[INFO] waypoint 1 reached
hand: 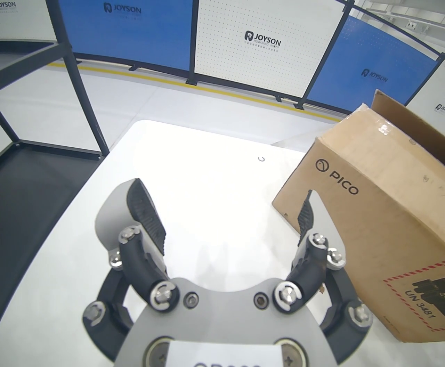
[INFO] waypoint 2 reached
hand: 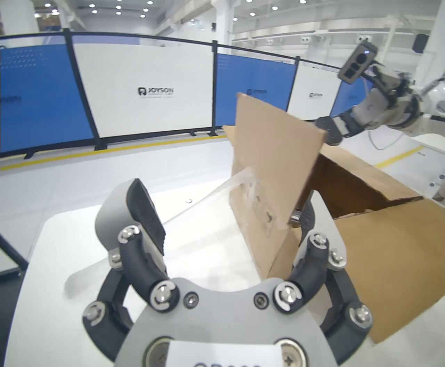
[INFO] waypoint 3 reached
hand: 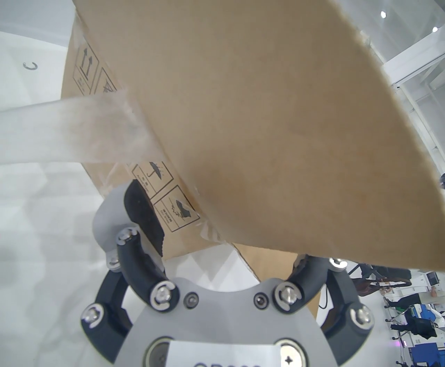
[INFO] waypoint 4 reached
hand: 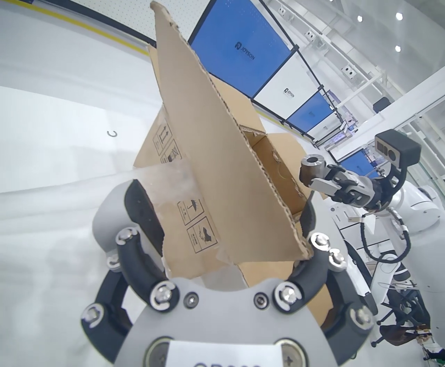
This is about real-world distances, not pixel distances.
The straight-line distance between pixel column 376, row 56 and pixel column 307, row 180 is 6951mm.
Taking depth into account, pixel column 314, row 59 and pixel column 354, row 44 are 1271mm apart.
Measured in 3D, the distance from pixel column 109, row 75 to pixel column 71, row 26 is 591mm.
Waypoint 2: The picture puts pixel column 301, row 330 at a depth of 50mm.
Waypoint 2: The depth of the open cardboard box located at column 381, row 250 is 171mm.
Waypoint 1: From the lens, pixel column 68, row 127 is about 1180mm away.
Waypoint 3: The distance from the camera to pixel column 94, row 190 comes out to 219mm.
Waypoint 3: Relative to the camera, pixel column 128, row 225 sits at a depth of 85mm.
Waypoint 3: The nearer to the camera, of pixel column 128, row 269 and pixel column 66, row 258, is pixel column 128, row 269.
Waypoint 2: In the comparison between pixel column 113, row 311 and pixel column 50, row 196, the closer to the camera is pixel column 113, row 311.
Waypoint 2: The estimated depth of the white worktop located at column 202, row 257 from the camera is 332mm.
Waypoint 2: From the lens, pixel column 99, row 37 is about 1451mm away.
